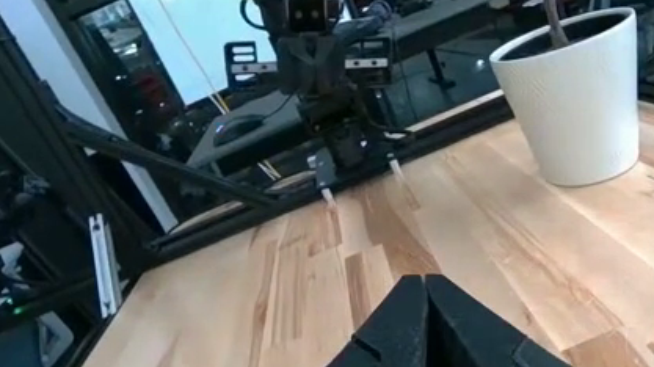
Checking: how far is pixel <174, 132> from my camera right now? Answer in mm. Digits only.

3738

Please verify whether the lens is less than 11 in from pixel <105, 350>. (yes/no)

no

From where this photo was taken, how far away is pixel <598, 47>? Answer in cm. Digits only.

40.9

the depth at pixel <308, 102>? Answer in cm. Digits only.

71.9

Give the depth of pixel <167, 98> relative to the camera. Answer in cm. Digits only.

367.8

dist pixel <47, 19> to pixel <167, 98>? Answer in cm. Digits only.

84.3

